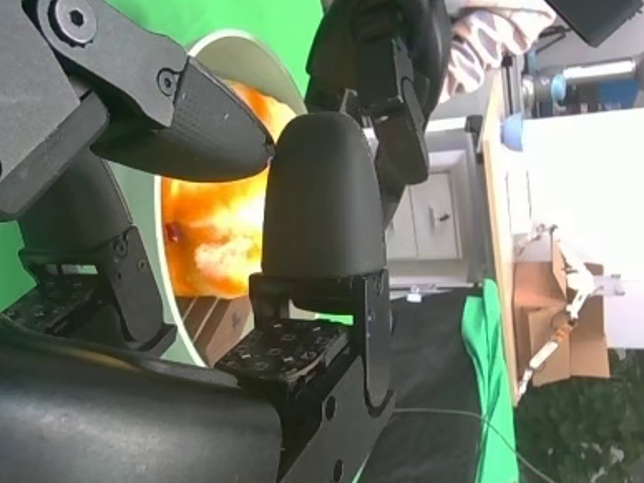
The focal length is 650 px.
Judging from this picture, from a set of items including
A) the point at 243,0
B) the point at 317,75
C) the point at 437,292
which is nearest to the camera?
the point at 317,75

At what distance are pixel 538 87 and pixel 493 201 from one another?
1.074 metres

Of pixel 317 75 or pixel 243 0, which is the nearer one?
pixel 317 75

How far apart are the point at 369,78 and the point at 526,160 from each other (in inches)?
94.15

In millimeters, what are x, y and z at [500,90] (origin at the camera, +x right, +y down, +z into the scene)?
(671, -569, 2484)

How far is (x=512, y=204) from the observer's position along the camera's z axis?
2544mm

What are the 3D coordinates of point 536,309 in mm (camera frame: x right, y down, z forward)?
(800, 256, 2442)

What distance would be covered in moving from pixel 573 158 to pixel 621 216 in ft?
1.001

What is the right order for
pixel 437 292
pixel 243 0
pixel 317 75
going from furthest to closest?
pixel 437 292, pixel 243 0, pixel 317 75

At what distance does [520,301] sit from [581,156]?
2.083 ft

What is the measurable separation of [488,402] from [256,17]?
2.988ft

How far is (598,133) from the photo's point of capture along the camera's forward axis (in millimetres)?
2555

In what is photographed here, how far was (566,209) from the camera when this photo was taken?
2.680 m

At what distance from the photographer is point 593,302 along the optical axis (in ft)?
8.444

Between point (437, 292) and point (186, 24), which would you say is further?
point (437, 292)

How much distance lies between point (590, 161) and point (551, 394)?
280.8cm

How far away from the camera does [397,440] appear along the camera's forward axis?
1.169 meters

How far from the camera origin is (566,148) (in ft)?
8.553

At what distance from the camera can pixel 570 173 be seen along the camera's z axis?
2.632 m

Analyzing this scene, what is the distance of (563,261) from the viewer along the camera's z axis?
8.470 ft

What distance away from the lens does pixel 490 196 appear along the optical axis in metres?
2.194

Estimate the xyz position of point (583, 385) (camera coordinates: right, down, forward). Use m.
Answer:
(1.950, 1.083, 4.874)
